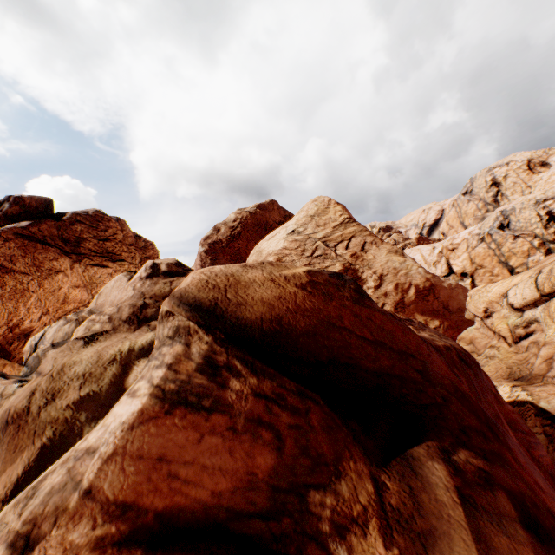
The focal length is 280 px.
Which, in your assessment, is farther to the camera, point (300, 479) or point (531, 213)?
point (531, 213)

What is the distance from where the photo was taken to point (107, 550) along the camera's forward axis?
8.43ft

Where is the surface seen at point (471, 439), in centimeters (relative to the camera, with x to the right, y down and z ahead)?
(337, 282, 483)

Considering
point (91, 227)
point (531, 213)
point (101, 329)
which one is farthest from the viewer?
point (531, 213)

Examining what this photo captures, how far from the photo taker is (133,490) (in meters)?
3.03

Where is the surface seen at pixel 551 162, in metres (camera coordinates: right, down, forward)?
(69.76, -29.29, 70.75)

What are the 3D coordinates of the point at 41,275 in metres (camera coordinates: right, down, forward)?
(-18.97, -0.17, 22.28)

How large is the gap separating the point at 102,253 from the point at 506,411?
3195 centimetres

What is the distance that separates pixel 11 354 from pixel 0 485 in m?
22.7

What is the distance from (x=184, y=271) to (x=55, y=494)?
24.2ft

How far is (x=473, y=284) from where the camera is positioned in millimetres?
46062

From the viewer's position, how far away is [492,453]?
15.9ft

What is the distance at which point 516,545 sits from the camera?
11.5 ft

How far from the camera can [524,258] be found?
39.9 meters

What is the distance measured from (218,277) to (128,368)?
2654 mm

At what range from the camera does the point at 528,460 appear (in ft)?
17.7

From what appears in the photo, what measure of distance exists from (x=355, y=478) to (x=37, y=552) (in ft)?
11.9

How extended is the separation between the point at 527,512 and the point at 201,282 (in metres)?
6.47

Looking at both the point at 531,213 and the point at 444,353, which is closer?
the point at 444,353

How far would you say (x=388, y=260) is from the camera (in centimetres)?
3278

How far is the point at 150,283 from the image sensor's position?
905cm

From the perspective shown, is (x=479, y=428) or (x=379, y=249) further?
(x=379, y=249)

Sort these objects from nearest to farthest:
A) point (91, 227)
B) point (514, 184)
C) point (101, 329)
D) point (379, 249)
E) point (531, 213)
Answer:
point (101, 329)
point (91, 227)
point (379, 249)
point (531, 213)
point (514, 184)
